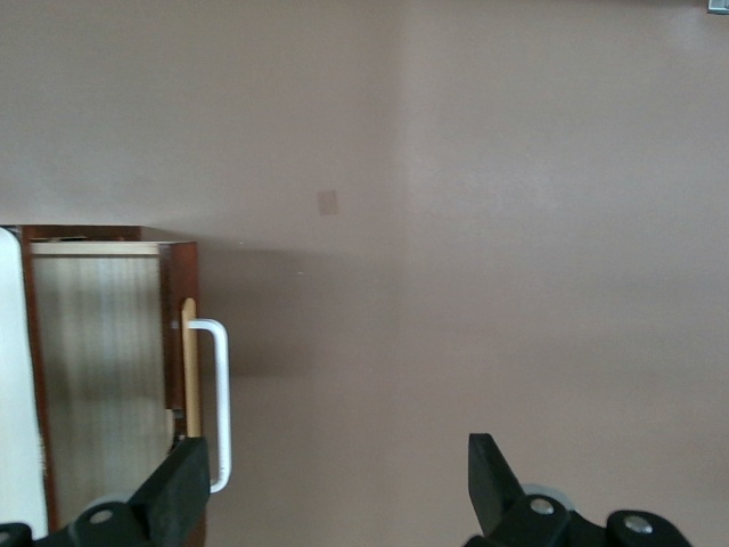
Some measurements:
point-to-point distance the drawer at column 103, row 376–the spot at column 417, row 386 ... 365 millimetres
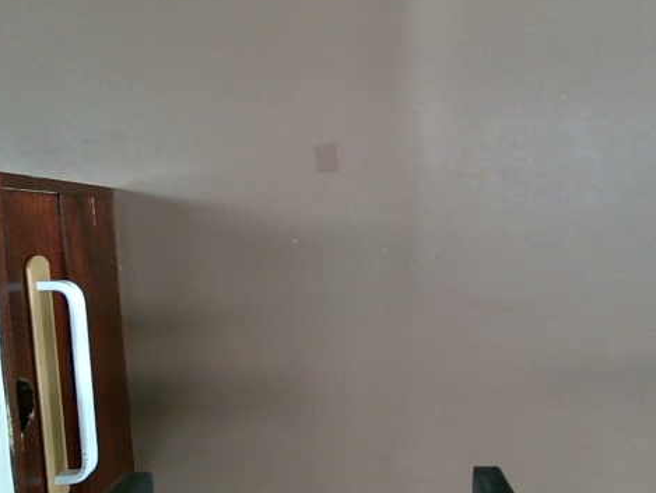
point-to-point distance the spot at column 237, row 81–the handle at column 81, row 378 ... 331 millimetres
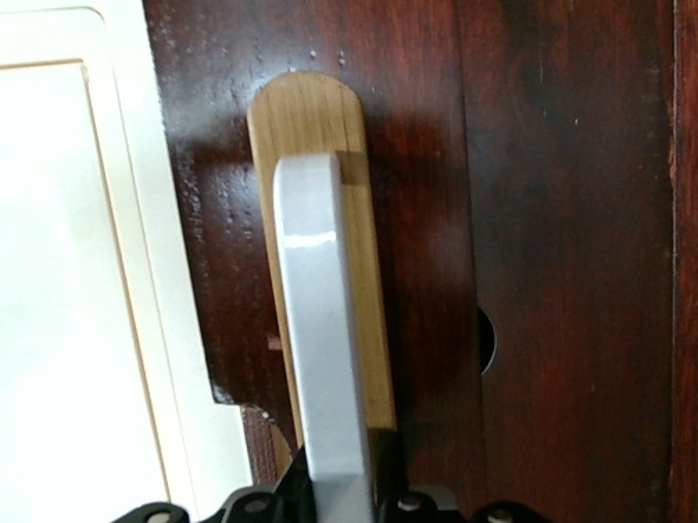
point-to-point distance the spot at column 364, row 235–the pale wood strip at column 307, row 115 ... 33 millimetres
